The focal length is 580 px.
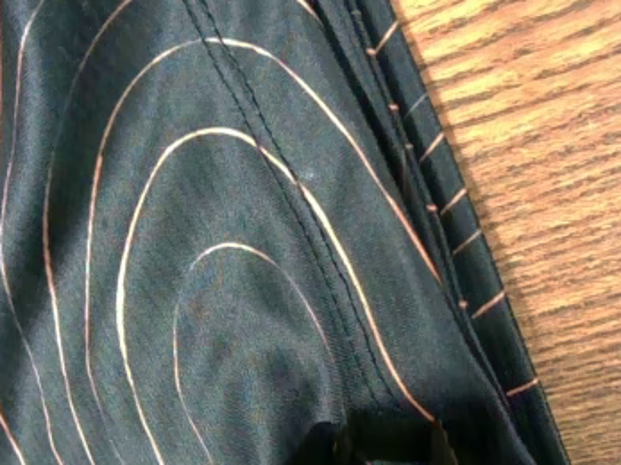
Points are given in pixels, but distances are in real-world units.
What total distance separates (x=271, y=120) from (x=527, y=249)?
4.6cm

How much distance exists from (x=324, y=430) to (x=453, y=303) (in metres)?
0.028

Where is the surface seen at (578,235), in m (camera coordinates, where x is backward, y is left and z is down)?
(-0.083, -0.041, 0.000)

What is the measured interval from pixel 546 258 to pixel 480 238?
0.42 inches

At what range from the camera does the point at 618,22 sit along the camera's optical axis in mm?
77

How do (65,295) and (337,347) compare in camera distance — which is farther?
(65,295)

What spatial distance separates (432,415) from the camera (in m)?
0.093

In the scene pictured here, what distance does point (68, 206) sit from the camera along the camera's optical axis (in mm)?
115

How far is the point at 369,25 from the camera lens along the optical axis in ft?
0.293

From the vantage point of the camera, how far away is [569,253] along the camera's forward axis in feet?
0.276

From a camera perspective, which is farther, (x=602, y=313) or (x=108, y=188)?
(x=108, y=188)

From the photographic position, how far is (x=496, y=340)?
8.9 centimetres

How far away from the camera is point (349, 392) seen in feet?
0.322

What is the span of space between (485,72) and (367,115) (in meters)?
0.019

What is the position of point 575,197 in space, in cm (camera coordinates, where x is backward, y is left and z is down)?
(-8.3, -4.0, -0.5)

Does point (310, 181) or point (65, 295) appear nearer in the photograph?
point (310, 181)

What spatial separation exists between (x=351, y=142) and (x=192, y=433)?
6.3cm

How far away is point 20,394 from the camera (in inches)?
5.06

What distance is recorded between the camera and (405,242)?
91 mm

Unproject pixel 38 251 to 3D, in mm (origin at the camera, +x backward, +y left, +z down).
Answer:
(-119, 52, 4)
